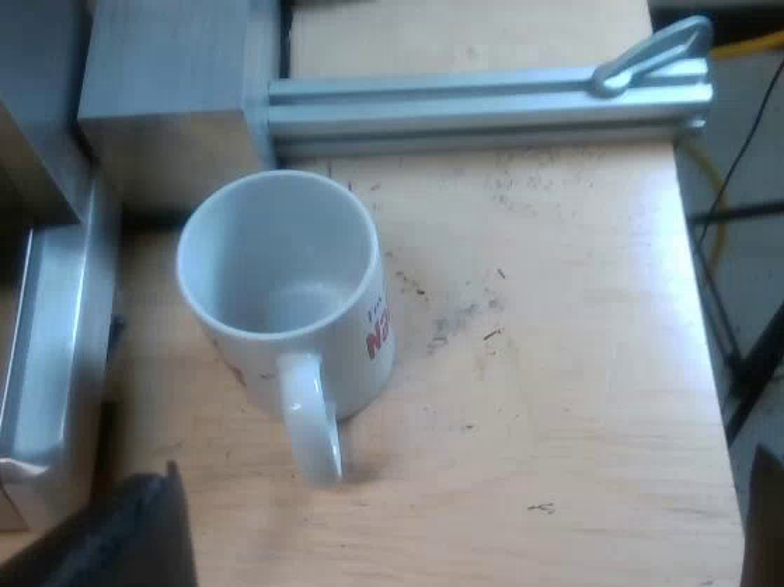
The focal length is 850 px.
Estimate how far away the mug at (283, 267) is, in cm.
40.2
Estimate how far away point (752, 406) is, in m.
1.232
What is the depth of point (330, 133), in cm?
47.6
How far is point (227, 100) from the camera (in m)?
0.416
